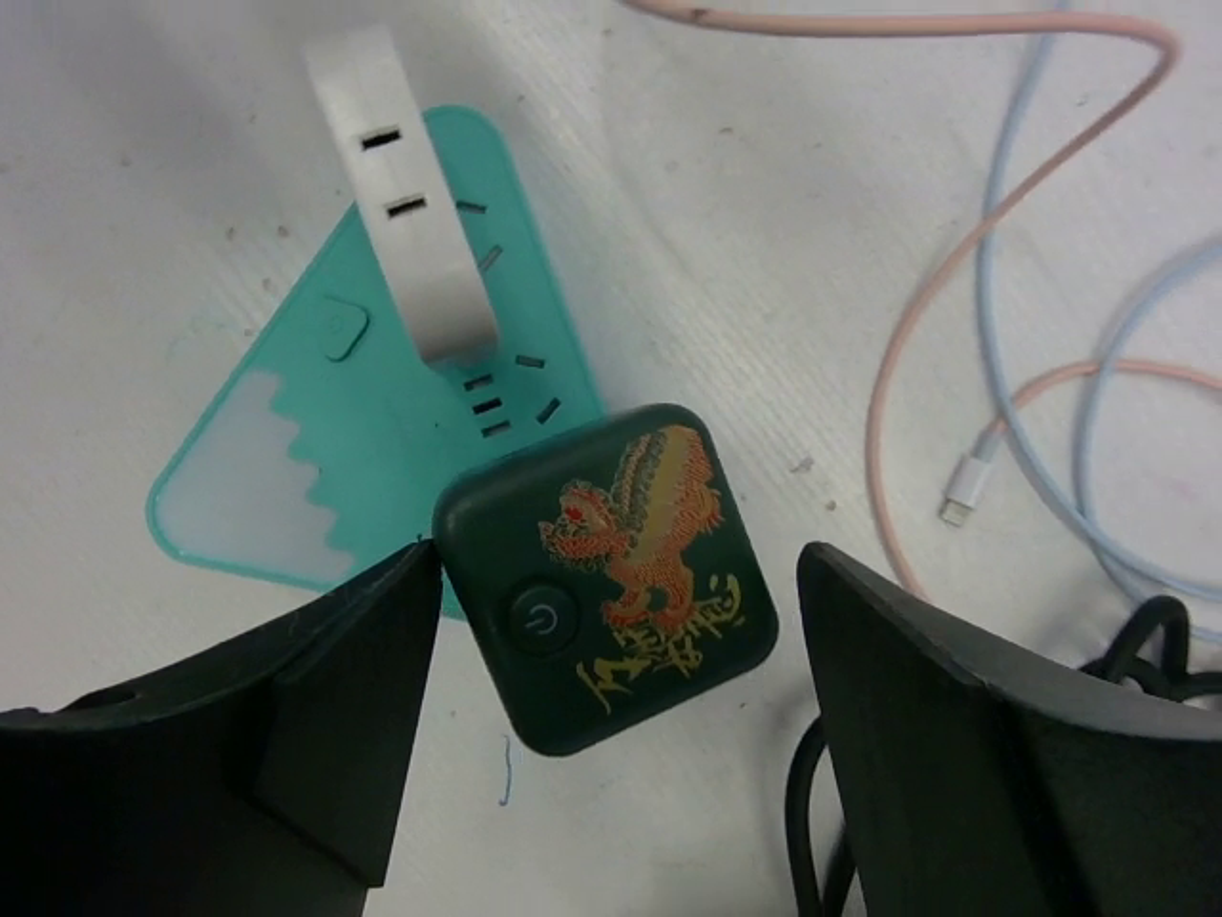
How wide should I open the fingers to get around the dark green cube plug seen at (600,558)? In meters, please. 0.054 m, roughly.
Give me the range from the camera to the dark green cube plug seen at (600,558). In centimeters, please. I'd estimate 14.0 cm.
